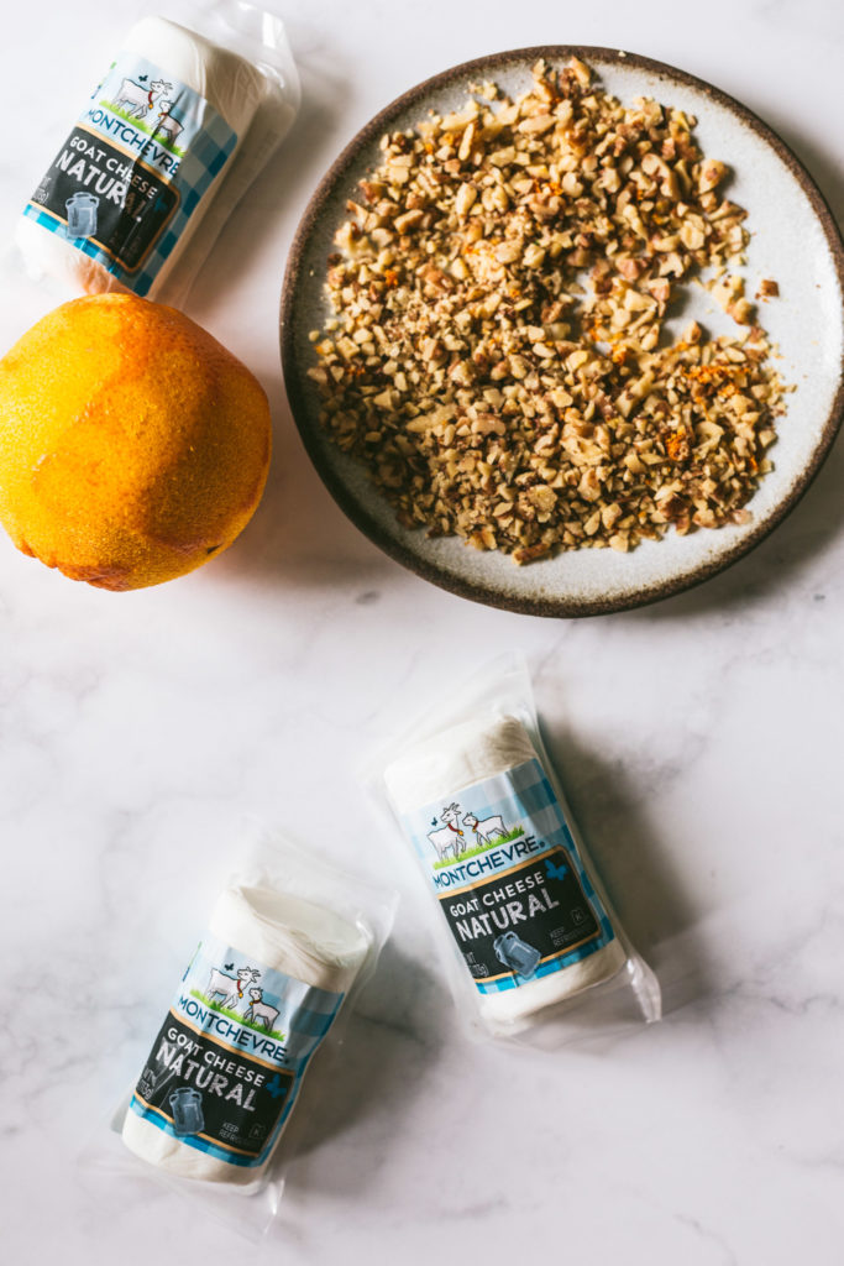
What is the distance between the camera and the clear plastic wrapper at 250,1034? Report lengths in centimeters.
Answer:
36.8cm
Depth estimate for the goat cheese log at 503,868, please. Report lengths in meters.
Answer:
0.365m
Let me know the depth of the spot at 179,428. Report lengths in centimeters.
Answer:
33.5cm
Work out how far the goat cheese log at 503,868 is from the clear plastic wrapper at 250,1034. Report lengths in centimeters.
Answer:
9.0cm
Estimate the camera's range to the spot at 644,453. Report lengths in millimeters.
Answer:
377mm
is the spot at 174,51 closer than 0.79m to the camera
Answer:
Yes
